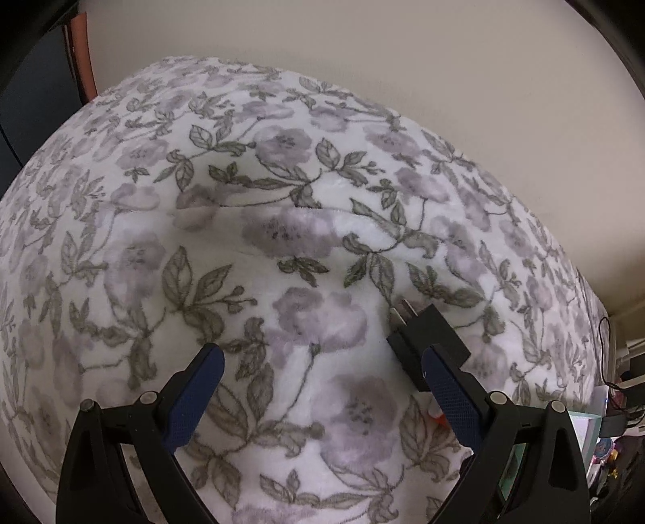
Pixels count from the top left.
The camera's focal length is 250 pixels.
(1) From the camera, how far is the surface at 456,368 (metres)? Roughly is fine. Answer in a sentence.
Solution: The camera is separated from the surface at 456,368 by 0.09 m.
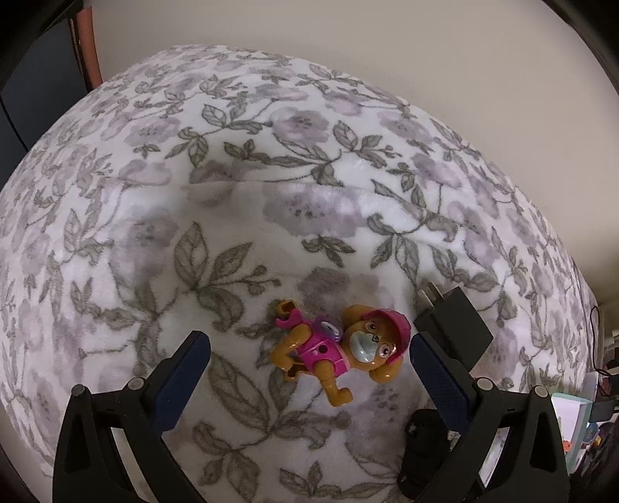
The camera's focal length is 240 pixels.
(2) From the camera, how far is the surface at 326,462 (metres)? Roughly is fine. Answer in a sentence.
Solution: The camera is separated from the surface at 326,462 by 0.11 m.
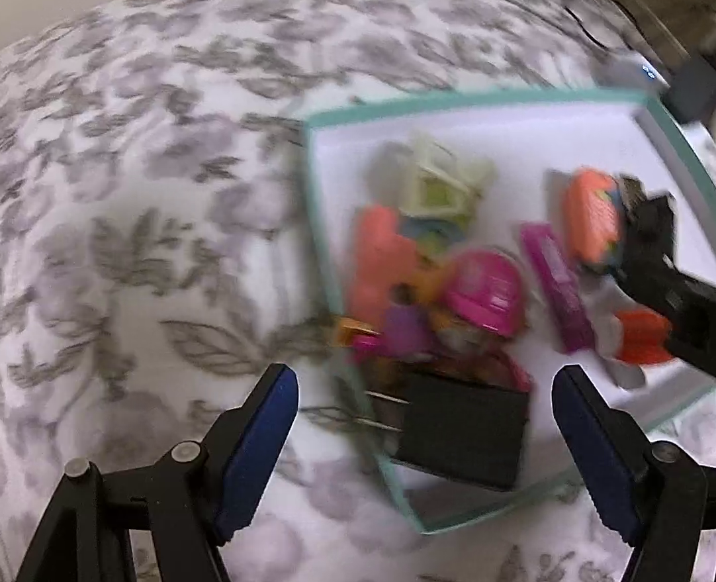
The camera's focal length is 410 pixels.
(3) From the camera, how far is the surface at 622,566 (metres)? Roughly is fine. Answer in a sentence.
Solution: The camera is separated from the surface at 622,566 by 0.16 m.
